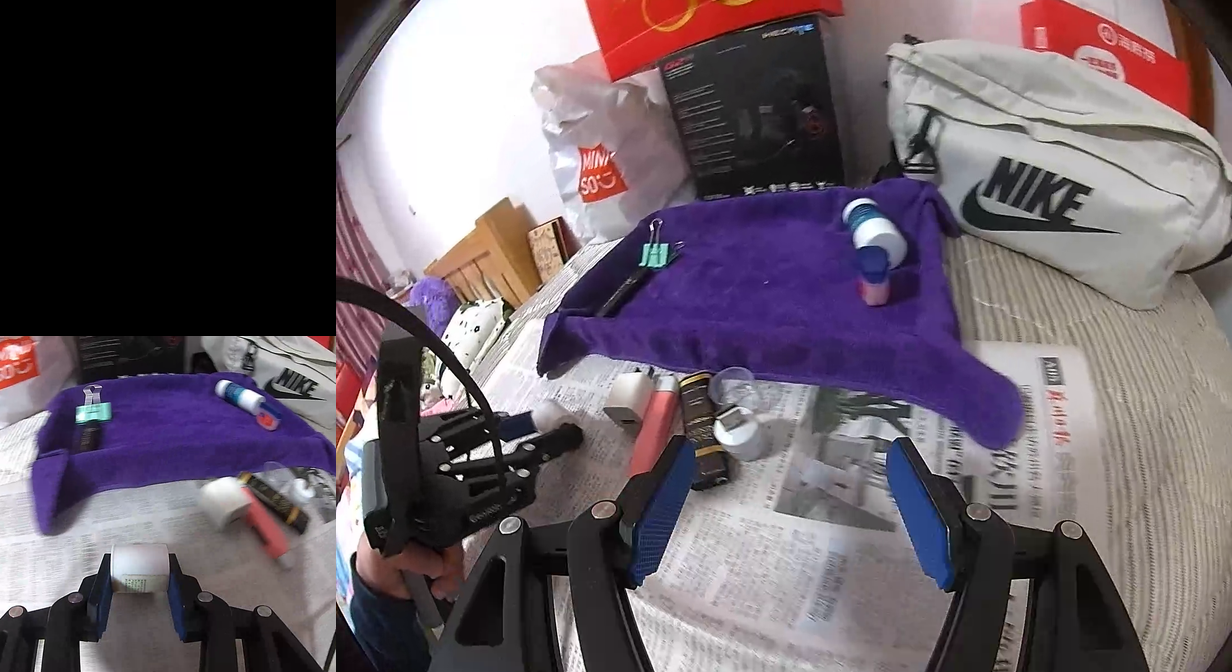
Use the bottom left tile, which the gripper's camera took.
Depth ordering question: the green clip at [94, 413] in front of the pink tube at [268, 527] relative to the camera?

No.

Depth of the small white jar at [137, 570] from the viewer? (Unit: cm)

Approx. 9.8cm.

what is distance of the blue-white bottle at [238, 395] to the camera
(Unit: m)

Approx. 0.263m.

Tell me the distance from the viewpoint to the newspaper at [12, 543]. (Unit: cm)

Approx. 12.3cm.

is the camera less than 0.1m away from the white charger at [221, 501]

No.

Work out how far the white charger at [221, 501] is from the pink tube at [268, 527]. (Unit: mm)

Approx. 44mm.

